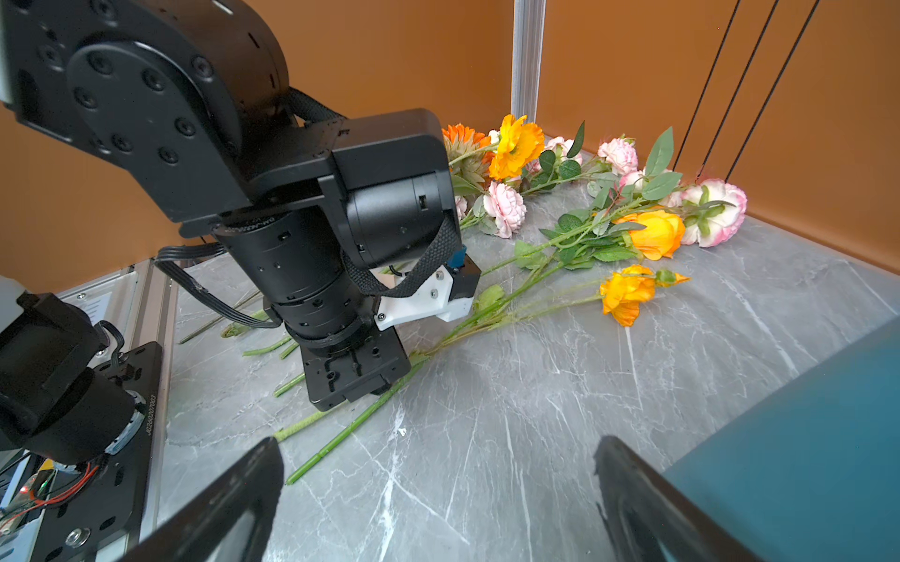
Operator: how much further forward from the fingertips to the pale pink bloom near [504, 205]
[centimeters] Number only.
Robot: 35.2
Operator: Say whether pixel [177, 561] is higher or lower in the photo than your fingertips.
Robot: lower
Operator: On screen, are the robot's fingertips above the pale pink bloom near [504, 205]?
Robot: no
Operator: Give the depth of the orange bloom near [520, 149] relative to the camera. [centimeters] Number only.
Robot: 33.3
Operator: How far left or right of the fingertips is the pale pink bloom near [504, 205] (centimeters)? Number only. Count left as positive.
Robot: -9.2
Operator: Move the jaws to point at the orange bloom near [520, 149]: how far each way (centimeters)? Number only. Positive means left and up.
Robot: -9.0, 4.5
